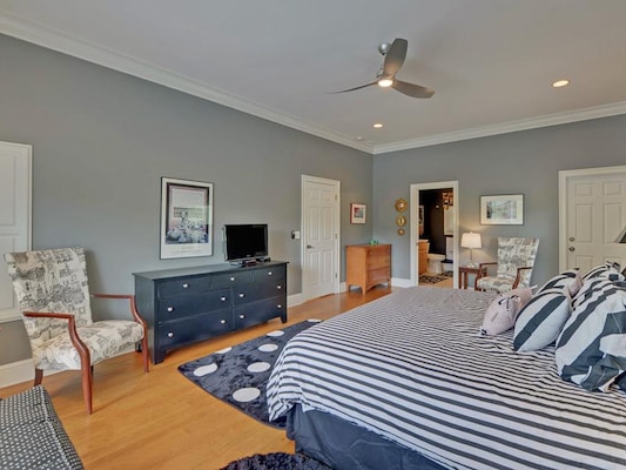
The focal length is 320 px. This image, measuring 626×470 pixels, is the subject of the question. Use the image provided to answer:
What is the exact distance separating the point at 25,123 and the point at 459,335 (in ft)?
12.1

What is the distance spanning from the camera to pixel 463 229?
18.5ft

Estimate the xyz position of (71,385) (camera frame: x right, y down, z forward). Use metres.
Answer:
(-1.93, 1.22, 2.71)

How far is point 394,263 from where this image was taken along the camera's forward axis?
663 centimetres

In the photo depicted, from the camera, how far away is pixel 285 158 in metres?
5.01

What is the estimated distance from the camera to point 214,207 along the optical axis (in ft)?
13.5

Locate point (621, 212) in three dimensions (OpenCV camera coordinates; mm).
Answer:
(4293, -318, 4201)

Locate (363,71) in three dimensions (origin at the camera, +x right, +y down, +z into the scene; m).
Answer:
(0.55, -1.73, 3.37)

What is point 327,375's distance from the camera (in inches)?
63.5

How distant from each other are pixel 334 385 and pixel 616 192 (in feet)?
16.8

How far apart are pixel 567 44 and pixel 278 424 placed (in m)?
3.92

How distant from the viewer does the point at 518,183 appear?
16.5 feet

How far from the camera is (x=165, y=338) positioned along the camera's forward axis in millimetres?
3135

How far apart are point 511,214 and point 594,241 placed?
3.75ft

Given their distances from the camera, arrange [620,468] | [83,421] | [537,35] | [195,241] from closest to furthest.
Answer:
[620,468] < [83,421] < [537,35] < [195,241]

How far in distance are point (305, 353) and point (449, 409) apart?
0.77 m

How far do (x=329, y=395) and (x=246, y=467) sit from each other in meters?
0.61

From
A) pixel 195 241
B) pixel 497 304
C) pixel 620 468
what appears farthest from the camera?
pixel 195 241

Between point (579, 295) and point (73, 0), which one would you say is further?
point (73, 0)

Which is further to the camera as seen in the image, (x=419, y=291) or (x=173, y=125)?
(x=173, y=125)

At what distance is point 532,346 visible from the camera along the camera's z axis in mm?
1535

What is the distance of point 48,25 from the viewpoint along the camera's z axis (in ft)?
9.03

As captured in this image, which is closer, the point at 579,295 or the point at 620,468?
the point at 620,468
